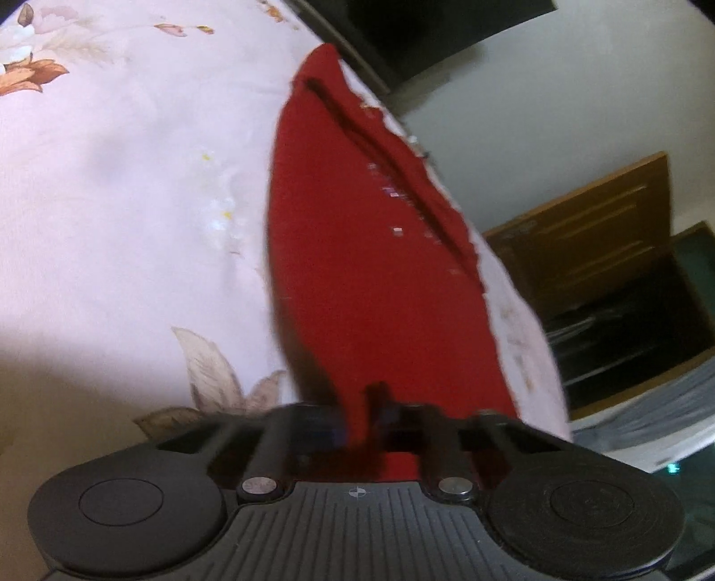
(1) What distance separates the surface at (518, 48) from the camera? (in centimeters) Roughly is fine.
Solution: The surface at (518, 48) sits about 91 cm away.
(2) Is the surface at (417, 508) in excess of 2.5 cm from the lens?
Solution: Yes
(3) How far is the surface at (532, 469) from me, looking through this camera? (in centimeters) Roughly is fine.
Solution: 6 cm or so.
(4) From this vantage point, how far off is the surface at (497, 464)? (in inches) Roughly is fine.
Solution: About 3 in.
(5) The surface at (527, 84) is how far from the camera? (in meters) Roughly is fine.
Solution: The camera is 1.04 m from the surface at (527, 84).
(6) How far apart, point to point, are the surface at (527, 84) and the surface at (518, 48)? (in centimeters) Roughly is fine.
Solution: My estimate is 17 cm.
